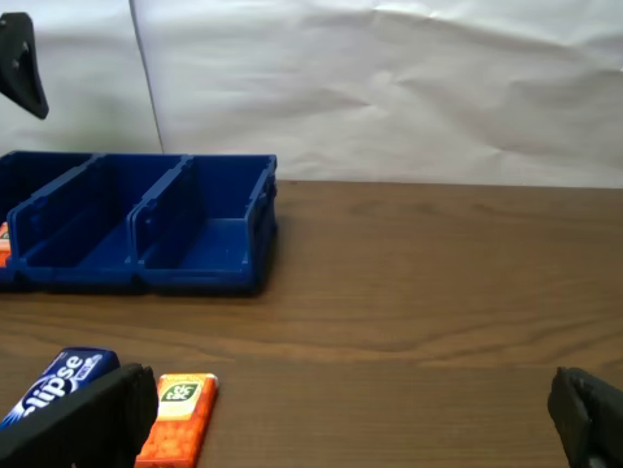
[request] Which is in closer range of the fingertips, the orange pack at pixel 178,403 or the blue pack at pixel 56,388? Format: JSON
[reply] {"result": "orange pack"}
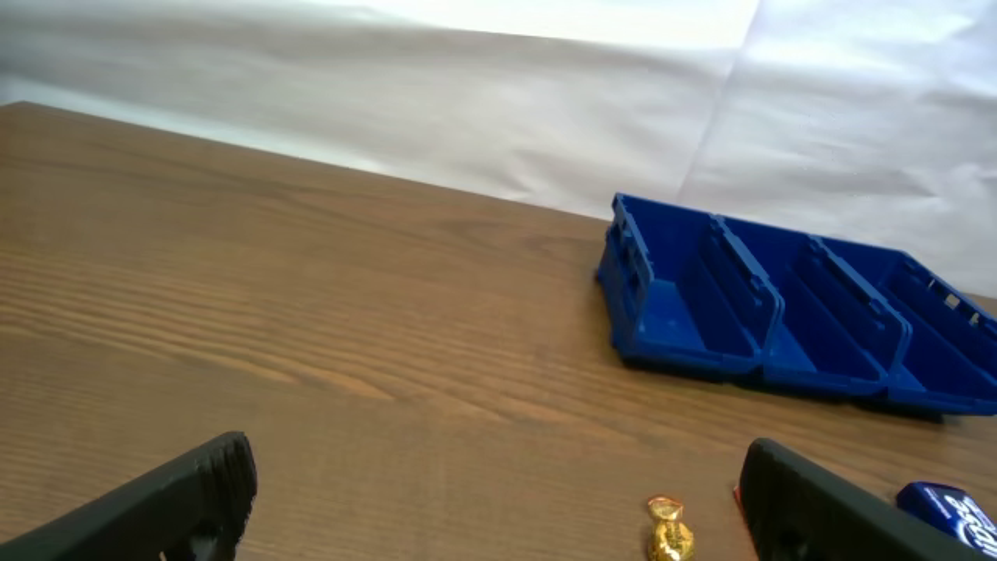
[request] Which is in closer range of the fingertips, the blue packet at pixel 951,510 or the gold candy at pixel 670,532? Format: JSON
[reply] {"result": "gold candy"}
